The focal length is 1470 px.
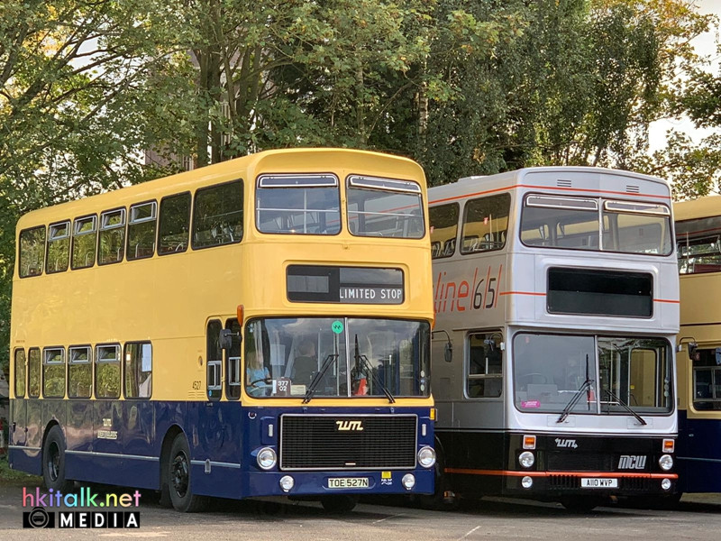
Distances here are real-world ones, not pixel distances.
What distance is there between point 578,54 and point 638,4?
32.6 feet

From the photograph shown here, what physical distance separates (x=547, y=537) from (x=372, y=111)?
653 inches

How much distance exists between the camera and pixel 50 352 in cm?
2273

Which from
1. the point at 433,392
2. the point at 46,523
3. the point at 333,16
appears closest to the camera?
the point at 46,523

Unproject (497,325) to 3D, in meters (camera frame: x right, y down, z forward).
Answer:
(1.76, 0.71, 18.78)

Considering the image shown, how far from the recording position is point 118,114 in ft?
86.1

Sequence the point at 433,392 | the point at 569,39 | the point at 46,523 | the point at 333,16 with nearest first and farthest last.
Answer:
the point at 46,523
the point at 433,392
the point at 333,16
the point at 569,39

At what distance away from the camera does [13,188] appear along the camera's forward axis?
84.9ft

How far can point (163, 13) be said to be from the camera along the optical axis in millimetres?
25422

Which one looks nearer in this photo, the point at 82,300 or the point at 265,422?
the point at 265,422

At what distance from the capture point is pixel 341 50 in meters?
26.4

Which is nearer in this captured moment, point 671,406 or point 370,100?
point 671,406

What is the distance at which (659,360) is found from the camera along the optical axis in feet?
63.4

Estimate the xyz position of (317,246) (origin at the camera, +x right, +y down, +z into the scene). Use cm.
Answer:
(-50, -28, 1711)

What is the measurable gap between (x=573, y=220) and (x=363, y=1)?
8.58 m

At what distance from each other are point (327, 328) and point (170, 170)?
14739mm

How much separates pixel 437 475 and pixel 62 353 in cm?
622

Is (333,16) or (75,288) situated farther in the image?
(333,16)

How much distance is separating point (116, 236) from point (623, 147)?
19.7m

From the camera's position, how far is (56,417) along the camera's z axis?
2245 centimetres

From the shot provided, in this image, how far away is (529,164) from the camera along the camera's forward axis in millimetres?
33500

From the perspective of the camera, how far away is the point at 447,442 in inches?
787

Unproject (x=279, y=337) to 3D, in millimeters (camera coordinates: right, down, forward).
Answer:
(-922, 767, 16781)
